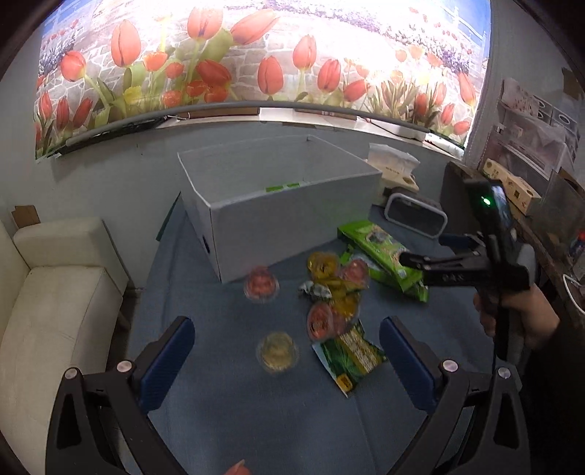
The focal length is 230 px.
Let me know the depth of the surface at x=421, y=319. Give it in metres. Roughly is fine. 0.28 m
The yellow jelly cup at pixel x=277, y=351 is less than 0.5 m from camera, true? yes
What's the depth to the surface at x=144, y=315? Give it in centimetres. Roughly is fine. 24 cm
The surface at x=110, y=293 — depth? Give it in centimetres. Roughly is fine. 62 cm
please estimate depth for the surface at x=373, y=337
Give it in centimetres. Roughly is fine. 25 cm
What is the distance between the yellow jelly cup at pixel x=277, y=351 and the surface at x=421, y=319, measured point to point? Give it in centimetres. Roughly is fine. 21 cm
